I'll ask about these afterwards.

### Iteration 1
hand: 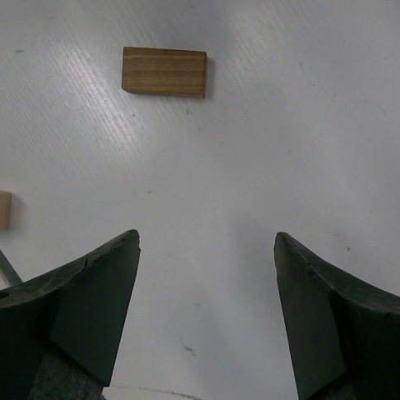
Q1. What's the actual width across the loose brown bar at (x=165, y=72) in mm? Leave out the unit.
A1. 31


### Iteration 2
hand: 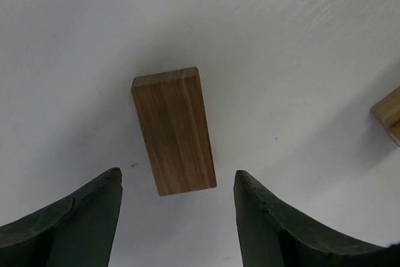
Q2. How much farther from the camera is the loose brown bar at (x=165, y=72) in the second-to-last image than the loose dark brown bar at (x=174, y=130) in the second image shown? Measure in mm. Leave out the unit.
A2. 79

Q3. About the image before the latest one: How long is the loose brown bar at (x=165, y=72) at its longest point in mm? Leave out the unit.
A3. 60

